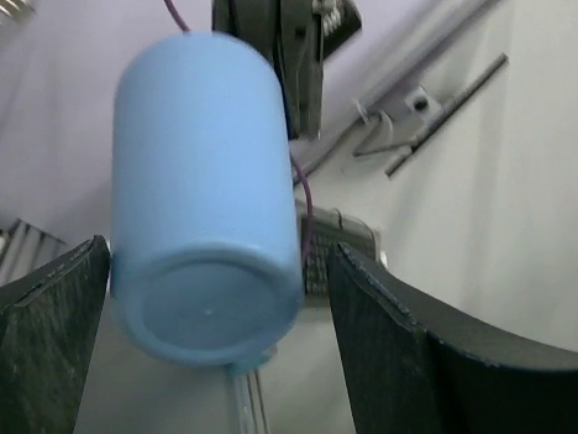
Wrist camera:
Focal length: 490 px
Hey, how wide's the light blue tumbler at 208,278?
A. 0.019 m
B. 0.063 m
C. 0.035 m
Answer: B
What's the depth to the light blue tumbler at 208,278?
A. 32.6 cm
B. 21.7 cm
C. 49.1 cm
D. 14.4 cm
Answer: D
